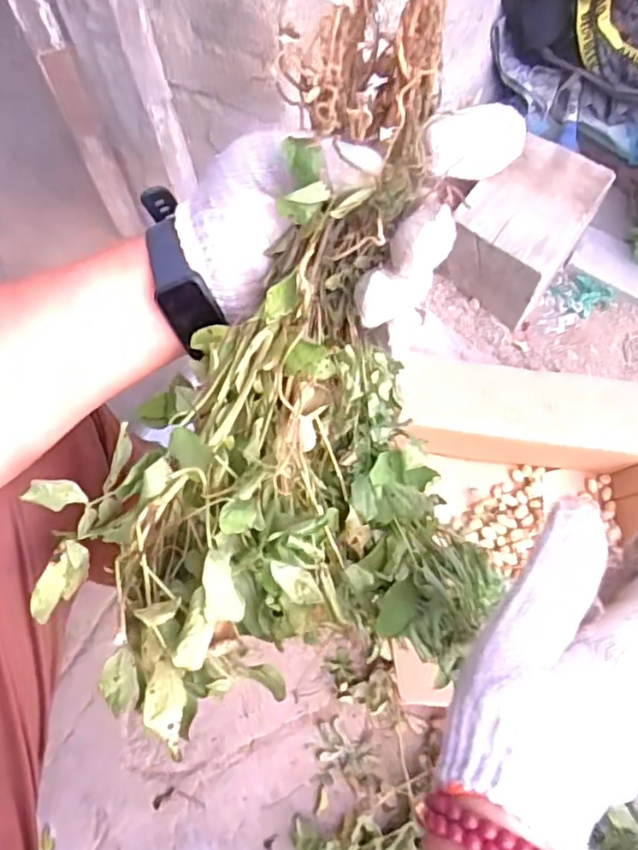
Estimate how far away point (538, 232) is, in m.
0.883
